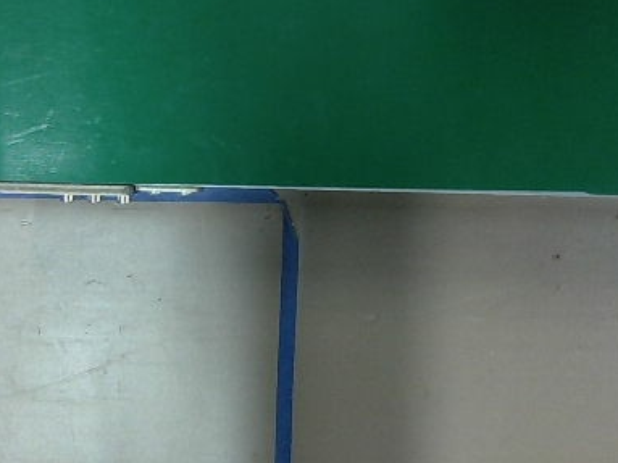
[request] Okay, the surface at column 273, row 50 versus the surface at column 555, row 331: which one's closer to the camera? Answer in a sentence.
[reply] Of the surface at column 273, row 50 and the surface at column 555, row 331, the shallower in depth is the surface at column 273, row 50.
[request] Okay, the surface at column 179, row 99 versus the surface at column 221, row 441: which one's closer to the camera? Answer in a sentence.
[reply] Of the surface at column 179, row 99 and the surface at column 221, row 441, the shallower in depth is the surface at column 179, row 99.
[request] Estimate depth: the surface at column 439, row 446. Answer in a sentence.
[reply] From where the picture was taken, the surface at column 439, row 446 is about 18.8 inches away.
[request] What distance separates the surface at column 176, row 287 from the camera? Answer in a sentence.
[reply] The camera's distance to the surface at column 176, row 287 comes out to 17.6 inches.
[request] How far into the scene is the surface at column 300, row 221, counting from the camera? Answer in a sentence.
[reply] Seen from the camera, the surface at column 300, row 221 lies at a depth of 17.7 inches.
